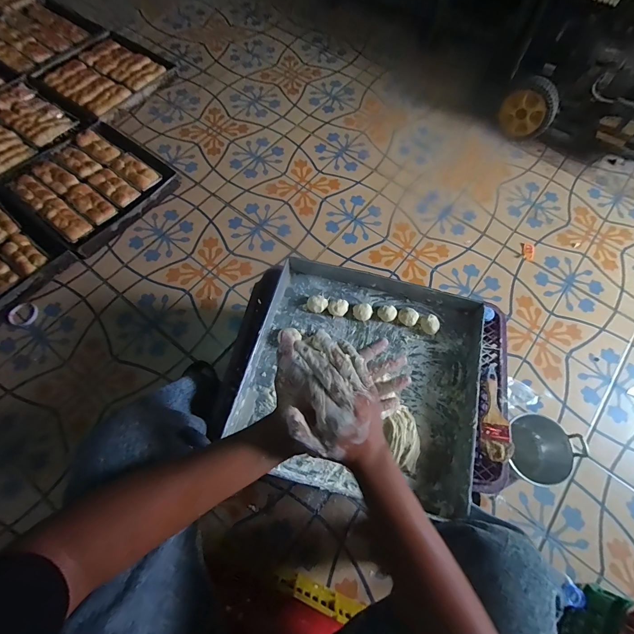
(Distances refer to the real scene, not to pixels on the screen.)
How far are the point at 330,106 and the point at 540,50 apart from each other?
2.728ft

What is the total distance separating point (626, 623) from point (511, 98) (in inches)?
65.31

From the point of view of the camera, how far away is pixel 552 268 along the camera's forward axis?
112.6cm

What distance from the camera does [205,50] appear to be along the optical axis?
1650 millimetres

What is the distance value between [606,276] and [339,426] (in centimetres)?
130.5

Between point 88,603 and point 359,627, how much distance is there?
1.030 feet

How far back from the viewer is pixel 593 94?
1189mm

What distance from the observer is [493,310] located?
2.421 feet

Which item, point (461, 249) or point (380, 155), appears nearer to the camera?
point (461, 249)

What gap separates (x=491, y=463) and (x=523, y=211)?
103.4cm

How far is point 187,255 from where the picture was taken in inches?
46.18

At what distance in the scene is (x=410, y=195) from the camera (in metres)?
1.257

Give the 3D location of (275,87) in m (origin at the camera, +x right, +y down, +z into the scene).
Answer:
(-0.184, -1.061, 1.524)

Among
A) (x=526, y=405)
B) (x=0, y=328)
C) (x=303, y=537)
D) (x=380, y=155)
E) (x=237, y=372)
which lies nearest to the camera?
(x=237, y=372)

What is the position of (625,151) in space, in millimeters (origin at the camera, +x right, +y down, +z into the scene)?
(1242, -662, 1246)

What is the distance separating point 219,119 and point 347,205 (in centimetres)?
71.6

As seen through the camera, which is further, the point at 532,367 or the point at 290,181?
the point at 290,181

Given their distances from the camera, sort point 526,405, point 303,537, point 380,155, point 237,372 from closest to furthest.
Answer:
point 237,372, point 303,537, point 526,405, point 380,155

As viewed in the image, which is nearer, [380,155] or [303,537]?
[303,537]

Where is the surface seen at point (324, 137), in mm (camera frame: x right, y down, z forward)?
(38, -775, 1408)

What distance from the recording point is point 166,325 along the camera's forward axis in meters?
1.076

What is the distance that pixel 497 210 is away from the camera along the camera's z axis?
3.973 feet

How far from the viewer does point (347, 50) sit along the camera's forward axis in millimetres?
1650
